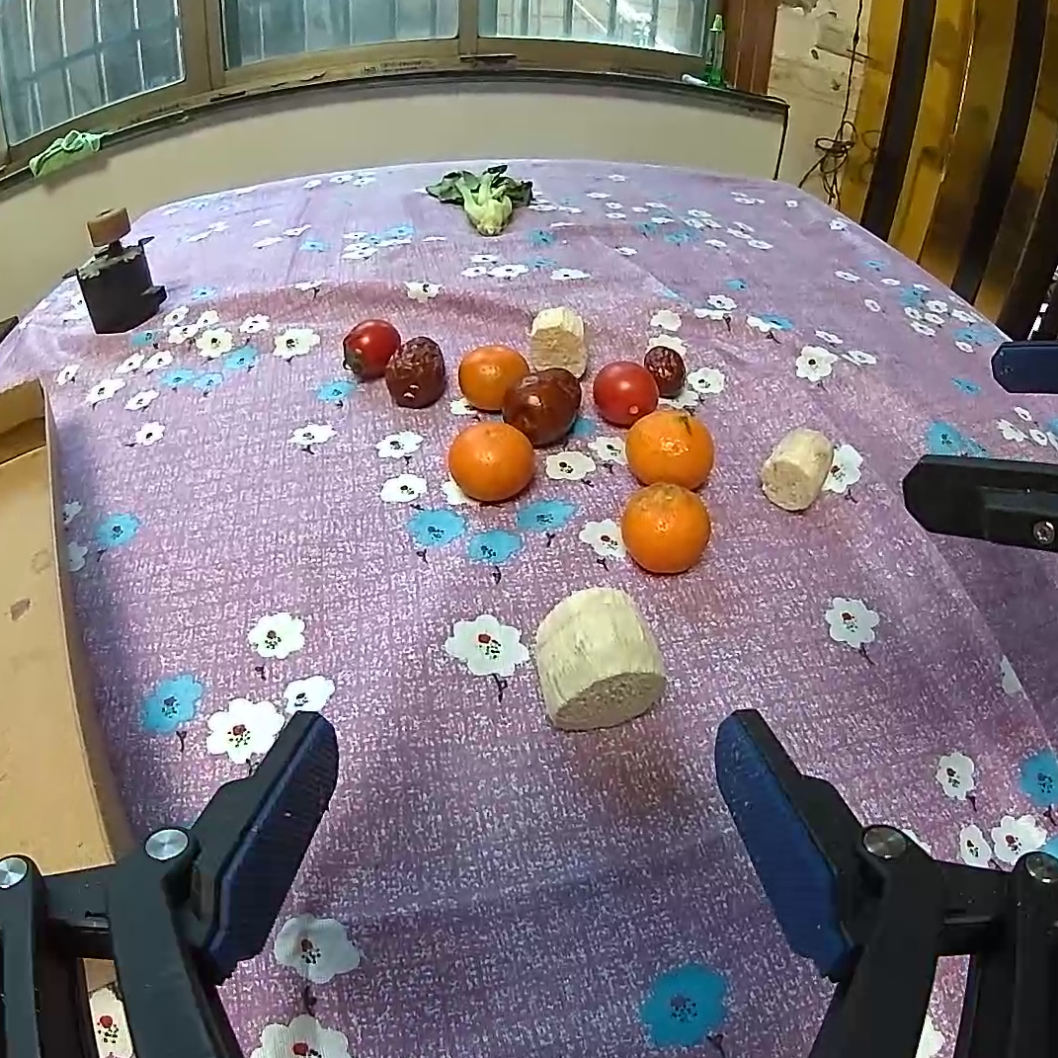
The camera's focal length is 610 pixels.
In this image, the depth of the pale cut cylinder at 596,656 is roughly 159 millimeters.
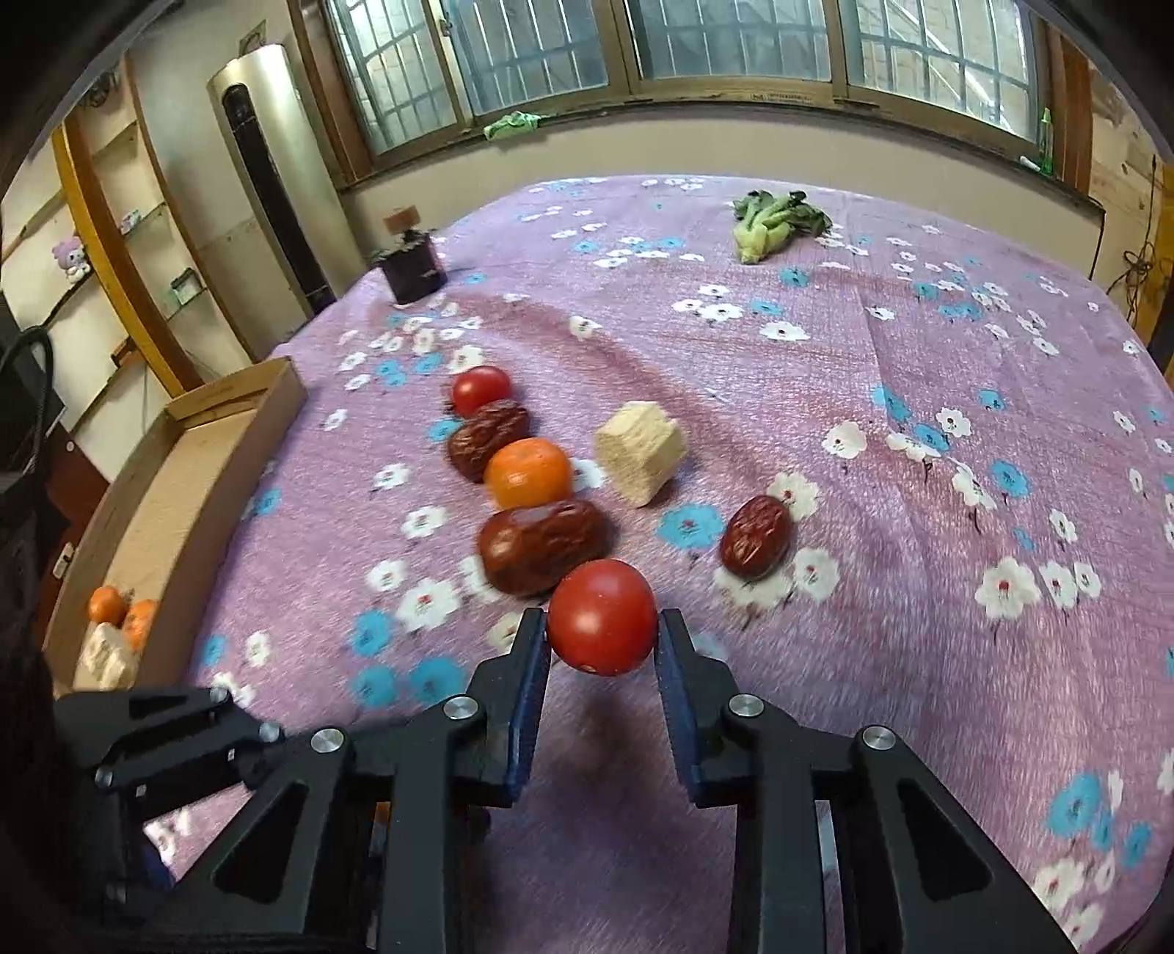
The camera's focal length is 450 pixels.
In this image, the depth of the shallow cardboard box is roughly 296 millimeters.
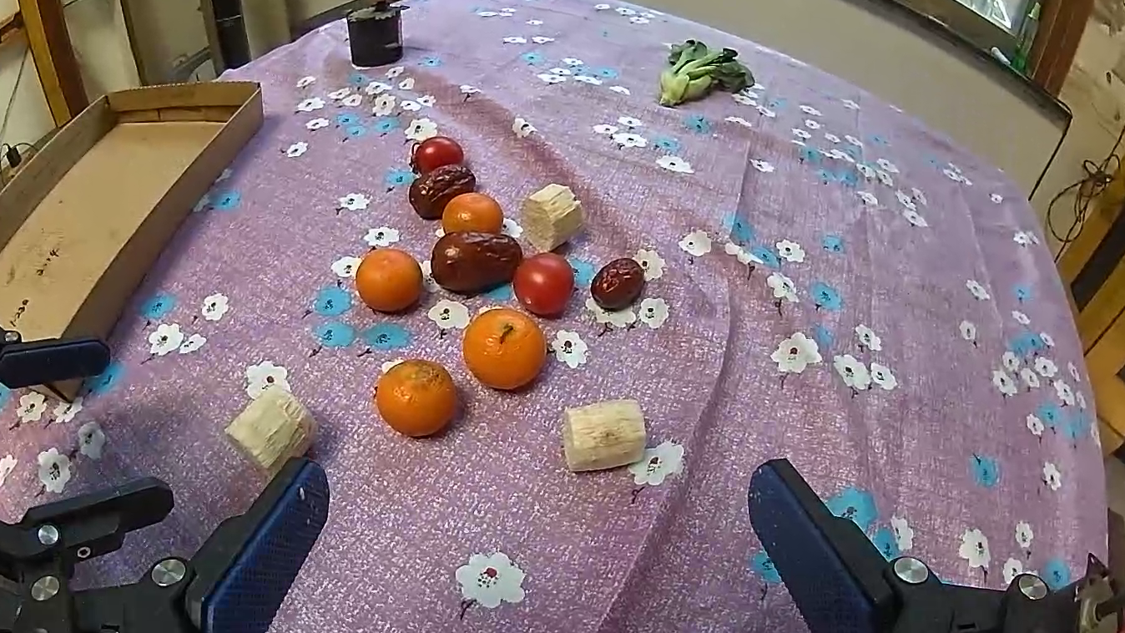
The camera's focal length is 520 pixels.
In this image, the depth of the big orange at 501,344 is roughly 215 millimeters.
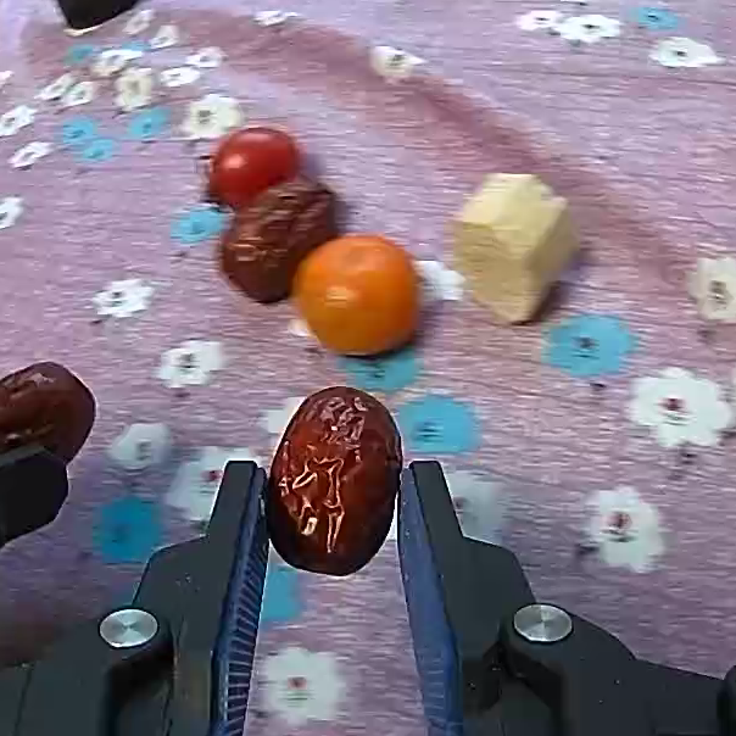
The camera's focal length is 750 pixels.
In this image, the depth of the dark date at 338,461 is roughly 117 millimeters.
